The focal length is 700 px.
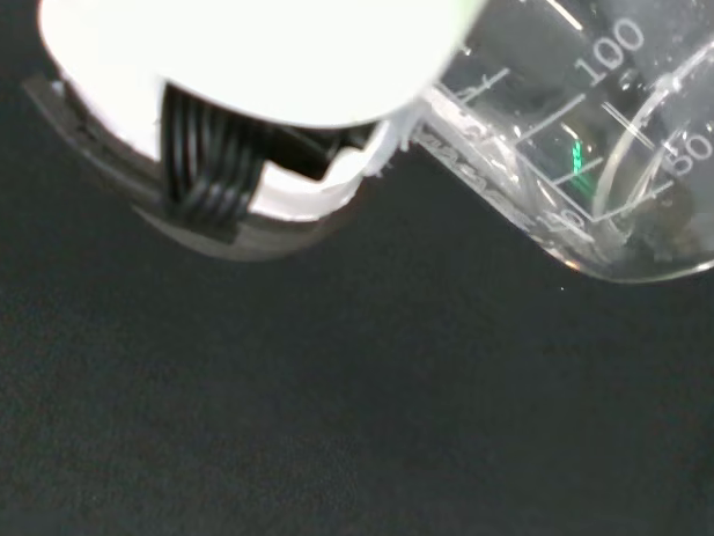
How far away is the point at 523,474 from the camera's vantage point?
256mm

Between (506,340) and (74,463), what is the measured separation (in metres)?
0.152

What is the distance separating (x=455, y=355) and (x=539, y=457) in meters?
0.048

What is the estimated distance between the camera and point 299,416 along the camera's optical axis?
0.794 ft

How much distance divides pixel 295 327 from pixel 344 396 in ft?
0.097

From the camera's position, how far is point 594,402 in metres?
0.263

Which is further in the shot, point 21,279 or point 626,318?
point 626,318

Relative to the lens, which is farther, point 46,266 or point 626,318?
point 626,318

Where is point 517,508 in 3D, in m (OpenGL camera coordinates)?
(0.058, -0.086, -0.254)

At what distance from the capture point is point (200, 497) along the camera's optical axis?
0.766 ft

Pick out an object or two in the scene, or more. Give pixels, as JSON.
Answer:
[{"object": "held glass", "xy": [590, 140]}]

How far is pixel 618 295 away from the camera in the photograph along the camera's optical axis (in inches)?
10.59

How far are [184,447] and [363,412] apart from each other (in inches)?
2.40

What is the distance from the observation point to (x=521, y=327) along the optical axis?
10.26 inches

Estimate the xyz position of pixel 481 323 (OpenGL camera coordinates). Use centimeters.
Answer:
(4.6, -2.0, -25.8)

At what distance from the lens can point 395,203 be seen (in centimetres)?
25.5

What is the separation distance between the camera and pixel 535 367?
260mm
